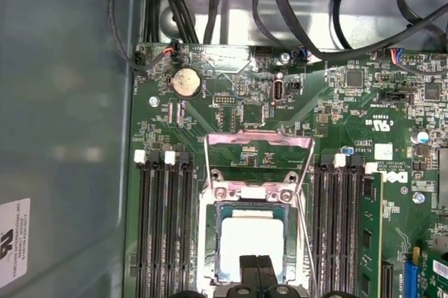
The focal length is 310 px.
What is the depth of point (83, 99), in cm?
16.3
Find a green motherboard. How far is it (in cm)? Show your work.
Position in the image: (236, 125)
Endpoints: (129, 179), (445, 188)
Size in the image = √((445 - 129)² + (188 - 179)²) = 316 px
Real size ≈ 22.7 cm
Depth = focal length × real size / size in the image = 310 × 22.7 / 316 = 22.3 cm
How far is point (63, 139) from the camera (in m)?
0.145
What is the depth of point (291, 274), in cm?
21.8
